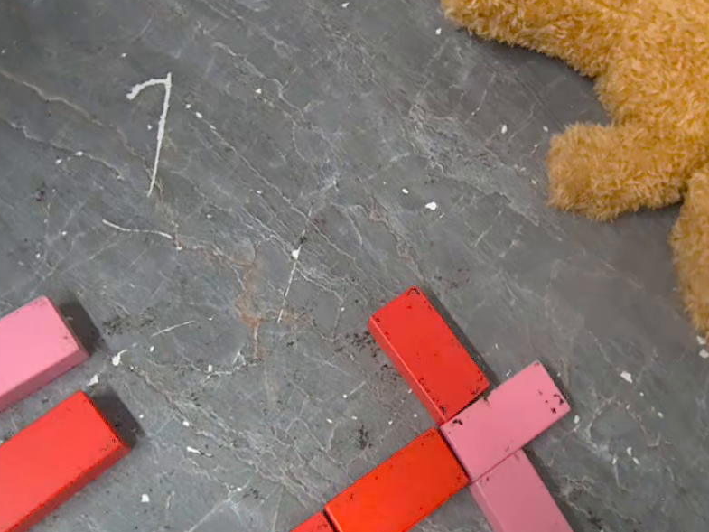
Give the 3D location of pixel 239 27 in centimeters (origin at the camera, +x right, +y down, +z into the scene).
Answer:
(-6.0, -12.3, 37.2)

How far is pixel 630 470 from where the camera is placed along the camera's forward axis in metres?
0.283

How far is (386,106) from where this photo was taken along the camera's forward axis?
359mm

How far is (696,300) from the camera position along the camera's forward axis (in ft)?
1.014

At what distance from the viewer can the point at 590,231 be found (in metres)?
0.335

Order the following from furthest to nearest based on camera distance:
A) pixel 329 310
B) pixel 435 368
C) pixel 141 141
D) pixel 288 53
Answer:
1. pixel 288 53
2. pixel 141 141
3. pixel 329 310
4. pixel 435 368

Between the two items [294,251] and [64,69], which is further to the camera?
[64,69]

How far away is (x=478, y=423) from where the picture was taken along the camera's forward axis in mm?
275

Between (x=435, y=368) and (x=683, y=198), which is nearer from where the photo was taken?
(x=435, y=368)

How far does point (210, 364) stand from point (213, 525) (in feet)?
0.222

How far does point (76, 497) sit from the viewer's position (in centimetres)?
27.3

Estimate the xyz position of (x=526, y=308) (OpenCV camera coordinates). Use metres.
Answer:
(0.093, 0.022, 0.315)

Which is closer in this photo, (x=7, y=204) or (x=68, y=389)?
(x=68, y=389)

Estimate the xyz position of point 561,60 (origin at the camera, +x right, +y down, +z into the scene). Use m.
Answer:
(0.124, -0.113, 0.355)

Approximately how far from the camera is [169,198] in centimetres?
32.9

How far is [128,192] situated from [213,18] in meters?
0.110

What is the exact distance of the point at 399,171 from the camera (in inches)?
13.49

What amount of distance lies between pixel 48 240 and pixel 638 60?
30.8 centimetres

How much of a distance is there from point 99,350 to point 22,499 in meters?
0.066

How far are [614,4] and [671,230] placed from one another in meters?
0.122

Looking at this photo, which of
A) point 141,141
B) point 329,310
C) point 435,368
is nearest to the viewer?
point 435,368

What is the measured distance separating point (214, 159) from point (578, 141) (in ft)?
0.627

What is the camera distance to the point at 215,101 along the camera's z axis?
1.157ft
